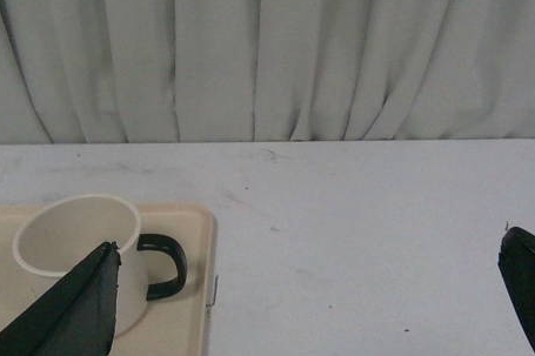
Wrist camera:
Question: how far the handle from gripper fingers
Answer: 280 millimeters

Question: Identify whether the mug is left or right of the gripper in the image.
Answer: left

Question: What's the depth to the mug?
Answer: 389 millimeters

